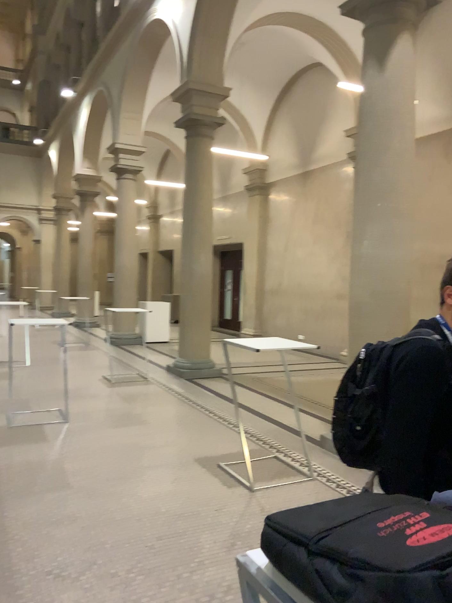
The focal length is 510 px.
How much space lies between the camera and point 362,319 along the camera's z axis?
4.63 metres

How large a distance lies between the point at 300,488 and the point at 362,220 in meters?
2.34

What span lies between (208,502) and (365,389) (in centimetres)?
232

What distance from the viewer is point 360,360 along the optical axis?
179 cm

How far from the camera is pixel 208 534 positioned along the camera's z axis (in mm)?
3245

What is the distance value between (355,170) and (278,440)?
256 centimetres

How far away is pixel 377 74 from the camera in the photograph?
4.54 metres

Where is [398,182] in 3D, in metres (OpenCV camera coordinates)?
(1.54, -1.06, 4.55)

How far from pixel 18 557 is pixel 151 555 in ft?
2.42

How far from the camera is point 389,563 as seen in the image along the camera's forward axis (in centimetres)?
69

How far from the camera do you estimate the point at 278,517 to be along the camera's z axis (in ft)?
3.08

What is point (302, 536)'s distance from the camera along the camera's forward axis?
2.80 ft

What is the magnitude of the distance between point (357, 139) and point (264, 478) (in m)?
3.05

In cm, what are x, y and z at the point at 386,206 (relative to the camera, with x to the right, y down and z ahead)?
(143, -84, 455)

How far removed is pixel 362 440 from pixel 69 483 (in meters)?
2.89

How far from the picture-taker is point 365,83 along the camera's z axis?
15.1 ft

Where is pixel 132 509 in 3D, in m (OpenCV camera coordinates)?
(-0.64, 1.43, 3.53)

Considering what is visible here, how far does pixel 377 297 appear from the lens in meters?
4.59
